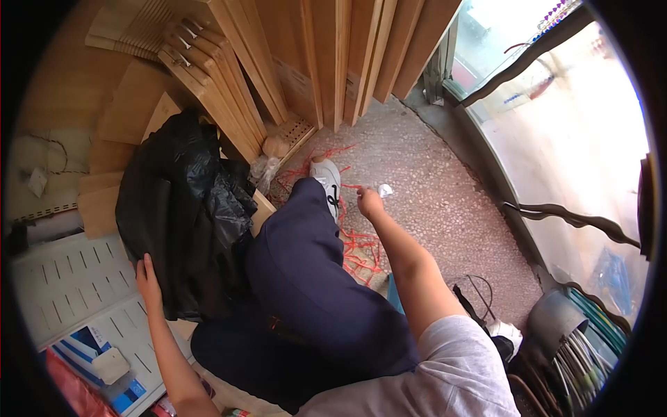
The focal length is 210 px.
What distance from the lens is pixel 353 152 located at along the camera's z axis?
2.302 ft

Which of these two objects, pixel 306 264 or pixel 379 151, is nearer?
pixel 306 264

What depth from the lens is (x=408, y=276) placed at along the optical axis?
343 millimetres

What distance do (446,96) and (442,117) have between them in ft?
0.264

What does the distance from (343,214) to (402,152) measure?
0.969 ft

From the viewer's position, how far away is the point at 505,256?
2.058ft

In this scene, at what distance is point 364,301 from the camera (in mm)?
330

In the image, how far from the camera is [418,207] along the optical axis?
68.8 centimetres

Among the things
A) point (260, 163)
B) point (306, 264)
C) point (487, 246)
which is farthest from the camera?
point (487, 246)

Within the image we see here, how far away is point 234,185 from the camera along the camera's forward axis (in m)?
0.360

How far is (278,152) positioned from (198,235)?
30.3 centimetres

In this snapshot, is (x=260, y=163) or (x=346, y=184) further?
(x=346, y=184)

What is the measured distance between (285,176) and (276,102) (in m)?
0.346

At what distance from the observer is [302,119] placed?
1.806 feet

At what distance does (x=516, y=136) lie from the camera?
1.292 ft

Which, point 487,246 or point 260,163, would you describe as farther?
point 487,246

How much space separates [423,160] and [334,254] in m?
0.485

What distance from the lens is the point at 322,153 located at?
72.4cm

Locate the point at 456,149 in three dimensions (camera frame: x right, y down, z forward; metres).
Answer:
(0.440, -0.200, 0.623)

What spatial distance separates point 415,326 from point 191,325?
28.43 inches

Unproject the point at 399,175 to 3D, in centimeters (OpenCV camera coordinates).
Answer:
(23.5, -10.9, 68.8)

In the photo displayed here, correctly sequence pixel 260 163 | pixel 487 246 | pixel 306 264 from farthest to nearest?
1. pixel 487 246
2. pixel 260 163
3. pixel 306 264

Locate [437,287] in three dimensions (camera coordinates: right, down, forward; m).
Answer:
(0.164, 0.122, 0.279)
